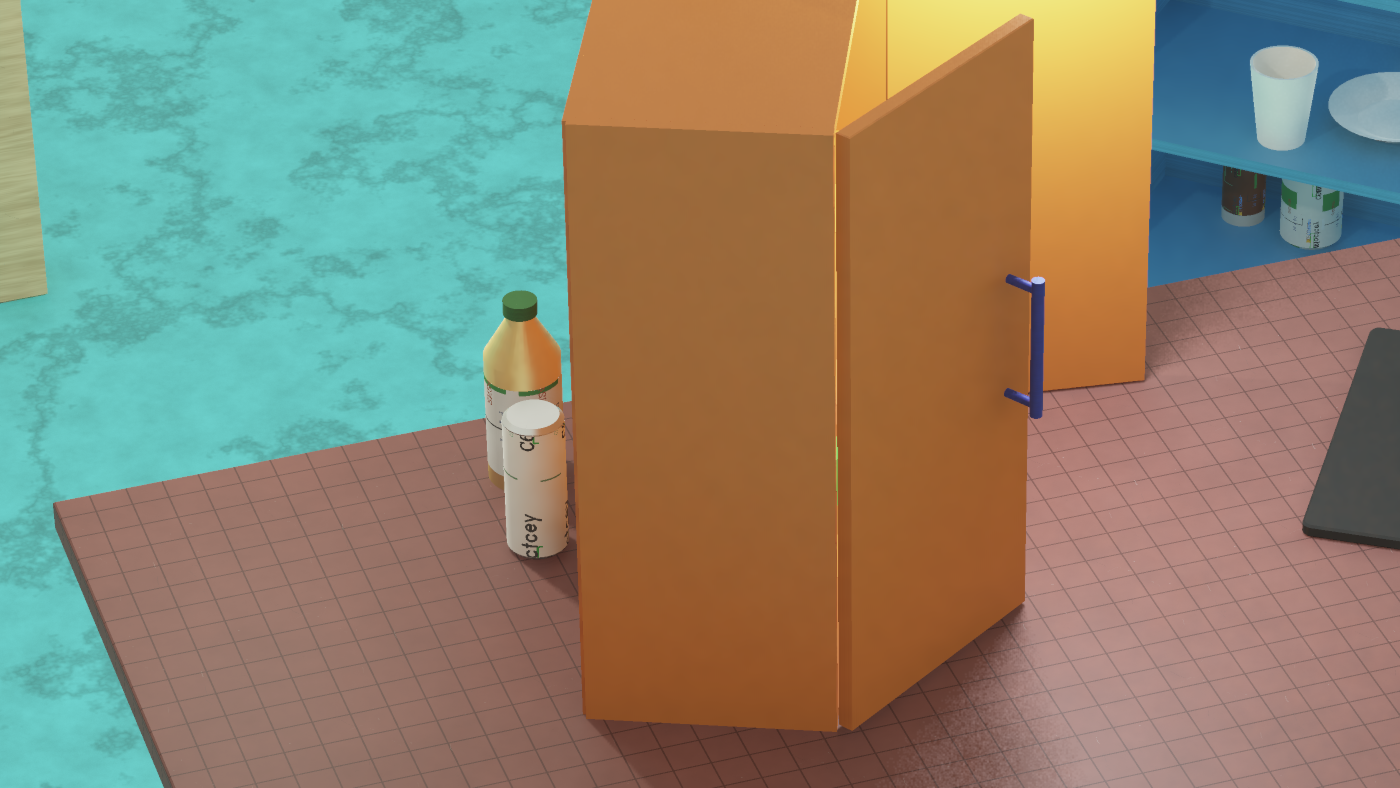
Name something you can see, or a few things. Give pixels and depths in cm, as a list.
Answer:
- can (535, 479): 496.9 cm

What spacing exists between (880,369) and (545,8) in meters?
2.780

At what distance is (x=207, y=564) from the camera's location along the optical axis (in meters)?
5.022

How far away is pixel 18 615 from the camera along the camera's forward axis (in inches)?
248.05

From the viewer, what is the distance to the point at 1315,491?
5.063 m

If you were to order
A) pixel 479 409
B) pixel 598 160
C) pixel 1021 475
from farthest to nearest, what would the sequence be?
1. pixel 479 409
2. pixel 1021 475
3. pixel 598 160

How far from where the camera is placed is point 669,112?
4527 mm

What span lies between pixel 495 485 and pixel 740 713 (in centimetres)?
41.2

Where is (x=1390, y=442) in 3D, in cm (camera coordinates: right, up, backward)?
(60.1, -4.2, -512.3)

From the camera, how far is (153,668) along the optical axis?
4898 millimetres

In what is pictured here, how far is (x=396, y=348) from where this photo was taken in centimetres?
672.3

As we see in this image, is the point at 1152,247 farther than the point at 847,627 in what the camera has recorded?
Yes

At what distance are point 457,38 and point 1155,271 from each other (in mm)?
1013

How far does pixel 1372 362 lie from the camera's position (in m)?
5.228

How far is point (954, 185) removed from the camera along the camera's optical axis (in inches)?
182.41

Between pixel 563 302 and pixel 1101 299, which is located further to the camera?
pixel 563 302

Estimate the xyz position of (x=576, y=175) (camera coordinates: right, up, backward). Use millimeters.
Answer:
(-95, 168, -4539)

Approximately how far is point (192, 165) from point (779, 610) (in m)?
2.455
